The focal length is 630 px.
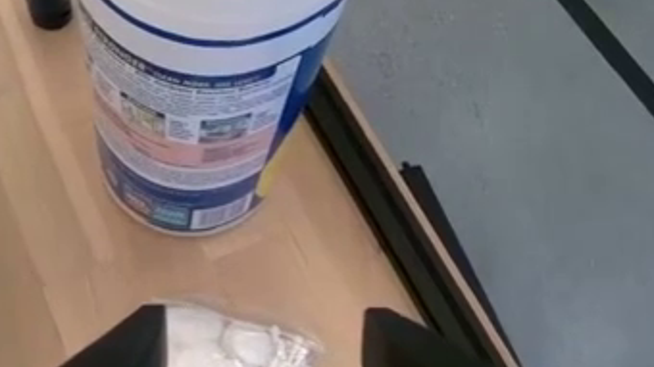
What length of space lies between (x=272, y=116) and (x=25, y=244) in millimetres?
173

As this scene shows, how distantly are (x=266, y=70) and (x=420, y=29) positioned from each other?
147.5 centimetres

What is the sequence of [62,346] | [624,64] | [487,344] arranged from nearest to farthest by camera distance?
[62,346], [487,344], [624,64]

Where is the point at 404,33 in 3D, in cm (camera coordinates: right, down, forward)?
(18.1, -36.6, 162.8)

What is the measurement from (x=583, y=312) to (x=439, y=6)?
2.673ft

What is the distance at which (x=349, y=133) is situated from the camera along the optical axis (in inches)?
16.03

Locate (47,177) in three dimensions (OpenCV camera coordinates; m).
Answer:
(-0.167, -0.004, 0.352)

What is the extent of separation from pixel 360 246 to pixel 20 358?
0.205 meters

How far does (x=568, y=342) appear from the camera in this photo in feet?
4.483

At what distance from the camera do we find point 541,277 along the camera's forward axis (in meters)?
1.418

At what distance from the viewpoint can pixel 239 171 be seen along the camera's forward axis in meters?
0.295

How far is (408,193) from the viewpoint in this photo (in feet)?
1.301

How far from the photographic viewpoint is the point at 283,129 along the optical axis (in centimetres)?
29.1

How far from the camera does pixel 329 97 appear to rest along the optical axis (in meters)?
0.415

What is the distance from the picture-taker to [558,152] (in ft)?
5.180

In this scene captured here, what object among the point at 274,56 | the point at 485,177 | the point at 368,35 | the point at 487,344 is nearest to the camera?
the point at 274,56

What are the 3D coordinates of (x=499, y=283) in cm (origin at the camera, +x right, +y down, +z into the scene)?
(35.4, 21.3, 138.7)

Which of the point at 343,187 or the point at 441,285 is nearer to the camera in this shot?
the point at 441,285

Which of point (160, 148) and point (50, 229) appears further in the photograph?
point (50, 229)

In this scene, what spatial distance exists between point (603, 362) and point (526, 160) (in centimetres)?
46.7

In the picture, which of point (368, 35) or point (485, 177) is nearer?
point (485, 177)

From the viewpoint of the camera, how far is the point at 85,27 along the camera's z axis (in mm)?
228

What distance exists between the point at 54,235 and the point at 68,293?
0.036m
